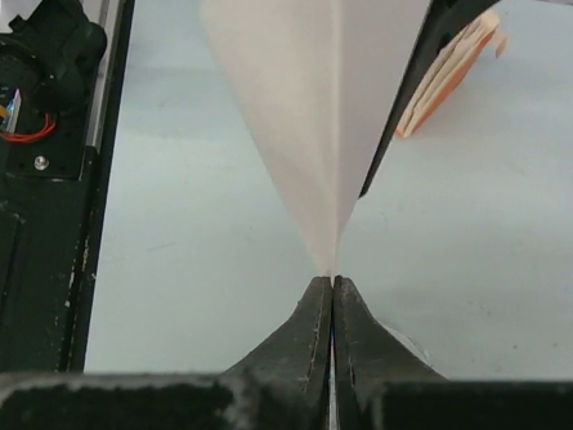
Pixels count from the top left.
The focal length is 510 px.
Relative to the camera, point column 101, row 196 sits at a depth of 0.568 metres.
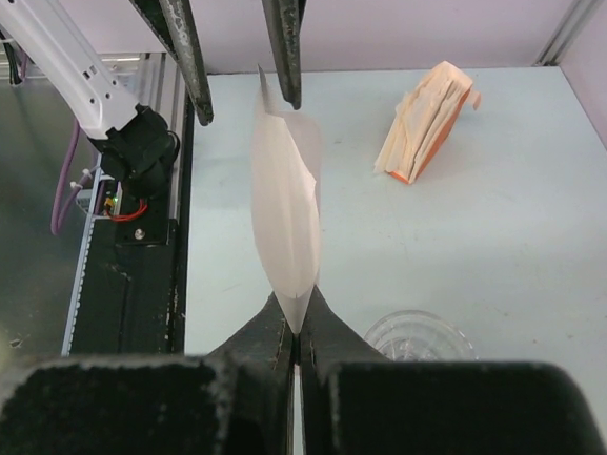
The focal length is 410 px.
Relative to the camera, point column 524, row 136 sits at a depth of 0.719 metres.
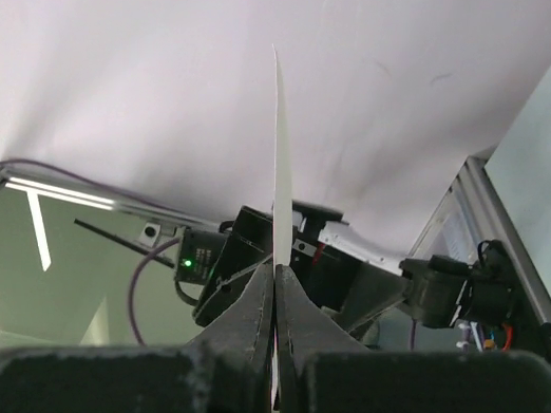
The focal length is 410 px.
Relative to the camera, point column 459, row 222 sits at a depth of 0.734 metres.
